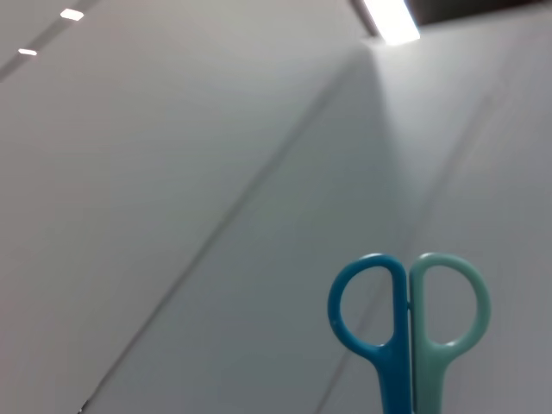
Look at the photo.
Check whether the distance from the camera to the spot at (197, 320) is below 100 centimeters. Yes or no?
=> Yes.
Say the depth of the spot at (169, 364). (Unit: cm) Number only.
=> 75.6
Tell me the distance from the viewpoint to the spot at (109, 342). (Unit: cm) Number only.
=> 81.1
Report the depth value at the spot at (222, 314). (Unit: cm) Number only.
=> 76.9
